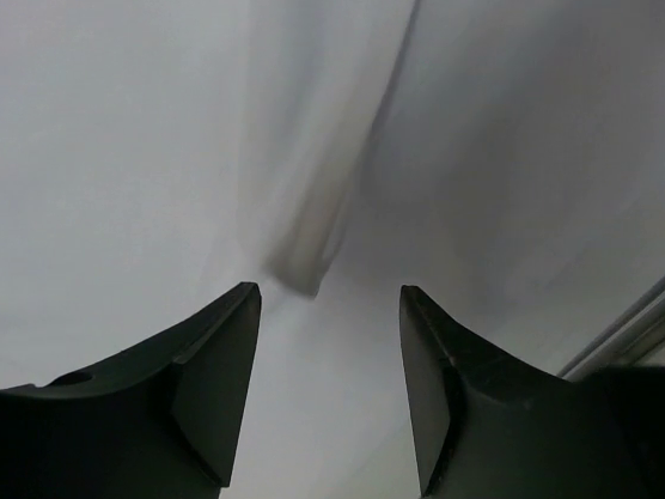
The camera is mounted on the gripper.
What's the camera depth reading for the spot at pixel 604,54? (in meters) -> 0.134
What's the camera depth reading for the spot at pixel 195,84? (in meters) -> 0.152
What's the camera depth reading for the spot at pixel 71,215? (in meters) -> 0.186
